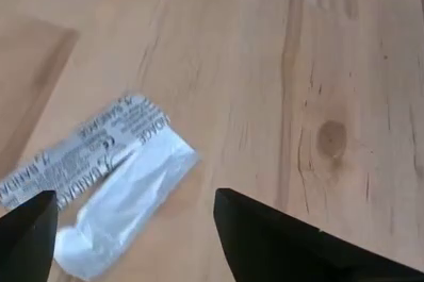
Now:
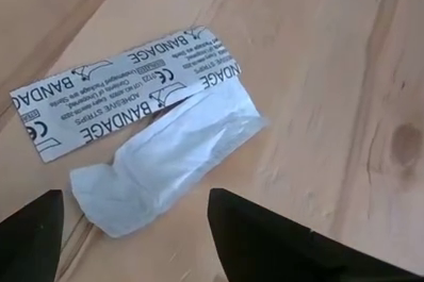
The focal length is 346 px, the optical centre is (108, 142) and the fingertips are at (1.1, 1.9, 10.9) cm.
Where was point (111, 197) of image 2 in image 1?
[80, 250]
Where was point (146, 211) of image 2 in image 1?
[110, 254]
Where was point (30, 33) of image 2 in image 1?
out of view
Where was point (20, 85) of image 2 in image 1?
out of view
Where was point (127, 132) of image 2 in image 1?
[86, 195]
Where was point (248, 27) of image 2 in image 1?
[172, 79]
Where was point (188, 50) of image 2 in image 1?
[123, 115]
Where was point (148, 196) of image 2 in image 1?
[110, 241]
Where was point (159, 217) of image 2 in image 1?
[121, 257]
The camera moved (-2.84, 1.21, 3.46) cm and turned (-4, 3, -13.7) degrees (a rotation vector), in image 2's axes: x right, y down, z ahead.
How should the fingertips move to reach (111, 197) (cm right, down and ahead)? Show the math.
Match in image 1: (80, 250)
Lens distortion: small
With the camera's turn undone = (80, 250) rotated by (4, -3, 13.7) degrees = (41, 213)
Disparity in x = 41 − 111 = -70 px
Pixels from centre = 41 − 108 = -67 px
Depth = (focal length × move right − pixels from centre × move ahead) ÷ disparity = (346 × (-2.84) − (-67) × 3.46) ÷ (-70) = (-982.64 − (-231.82)) ÷ (-70) = -750.82 ÷ (-70) = 10.7 cm
Right of the camera = (x − centre x) × depth ÷ focal length = (111 − 108) × 10.7 ÷ 346 = 0.1 cm
Down from the camera = (y − centre y) × depth ÷ focal length = (197 − 142) × 10.7 ÷ 346 = 1.7 cm
From the fingertips = (right, down, depth) − fingertips = (0.1, 1.7, 10.7) − (1.1, 1.9, 10.9) = (-1.0, -0.2, -0.2) cm
Between the fingers? yes
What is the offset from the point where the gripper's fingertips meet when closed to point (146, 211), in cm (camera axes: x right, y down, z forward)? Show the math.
Match in image 1: (110, 254)
Lens distortion: small
With the camera's turn undone = (110, 254) rotated by (4, -3, 13.7) degrees = (69, 224)
Disparity in x = 69 − 146 = -77 px
Pixels from centre = 69 − 108 = -39 px
Depth = (focal length × move right − pixels from centre × move ahead) ÷ disparity = (346 × (-2.84) − (-39) × 3.46) ÷ (-77) = (-982.64 − (-134.94)) ÷ (-77) = -847.7 ÷ (-77) = 11.0 cm
Right of the camera = (x − centre x) × depth ÷ focal length = (146 − 108) × 11.0 ÷ 346 = 1.2 cm
Down from the camera = (y − centre y) × depth ÷ focal length = (211 − 142) × 11.0 ÷ 346 = 2.2 cm
From the fingertips = (right, down, depth) − fingertips = (1.2, 2.2, 11.0) − (1.1, 1.9, 10.9) = (0.1, 0.3, 0.1) cm
Between the fingers? yes
